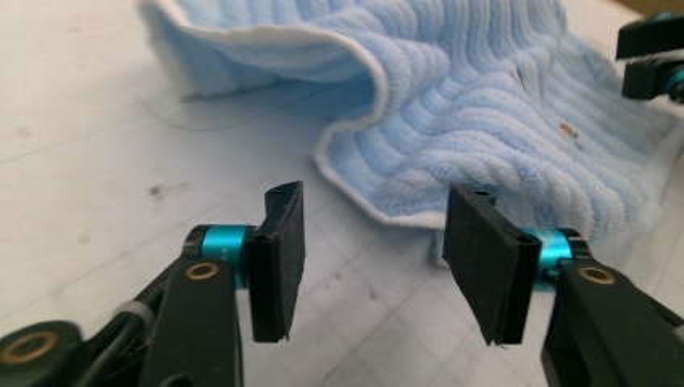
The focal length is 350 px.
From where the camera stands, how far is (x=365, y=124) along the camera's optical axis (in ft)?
0.505

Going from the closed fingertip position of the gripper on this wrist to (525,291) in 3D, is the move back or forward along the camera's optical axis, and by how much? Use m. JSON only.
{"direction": "back", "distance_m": 0.043}

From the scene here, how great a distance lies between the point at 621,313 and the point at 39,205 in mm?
164

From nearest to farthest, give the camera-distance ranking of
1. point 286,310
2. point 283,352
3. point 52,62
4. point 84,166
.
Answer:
point 286,310
point 283,352
point 84,166
point 52,62

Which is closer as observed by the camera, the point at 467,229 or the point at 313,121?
the point at 467,229

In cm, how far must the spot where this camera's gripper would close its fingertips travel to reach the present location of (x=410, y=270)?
3.5

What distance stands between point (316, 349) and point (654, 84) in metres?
0.244

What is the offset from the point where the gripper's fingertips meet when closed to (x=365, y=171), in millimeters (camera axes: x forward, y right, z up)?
(33, 0, 17)

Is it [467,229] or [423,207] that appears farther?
[423,207]

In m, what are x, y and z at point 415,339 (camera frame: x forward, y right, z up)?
(0.120, 0.025, -0.050)

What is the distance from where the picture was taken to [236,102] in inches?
6.67

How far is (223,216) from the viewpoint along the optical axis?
13.2 cm

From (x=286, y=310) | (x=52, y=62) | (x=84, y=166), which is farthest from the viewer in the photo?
(x=52, y=62)

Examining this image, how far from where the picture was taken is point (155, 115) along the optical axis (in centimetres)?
15.4

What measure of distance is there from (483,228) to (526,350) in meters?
0.075

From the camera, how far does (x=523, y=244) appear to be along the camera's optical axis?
69 mm

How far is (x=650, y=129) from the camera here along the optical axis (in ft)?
0.716

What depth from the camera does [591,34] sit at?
12.62 inches

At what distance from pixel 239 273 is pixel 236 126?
0.102 meters

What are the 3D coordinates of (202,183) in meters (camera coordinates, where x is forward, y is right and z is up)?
(0.139, -0.055, 0.004)

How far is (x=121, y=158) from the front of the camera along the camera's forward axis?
137 millimetres

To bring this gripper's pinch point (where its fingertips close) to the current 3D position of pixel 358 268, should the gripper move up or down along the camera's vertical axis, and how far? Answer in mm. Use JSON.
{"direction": "down", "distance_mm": 21}

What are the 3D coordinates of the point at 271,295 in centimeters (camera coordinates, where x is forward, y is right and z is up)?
(7.2, -1.4, -2.1)

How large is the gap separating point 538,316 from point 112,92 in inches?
7.92

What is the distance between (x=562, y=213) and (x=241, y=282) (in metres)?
0.136

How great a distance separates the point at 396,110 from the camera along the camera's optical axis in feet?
0.539
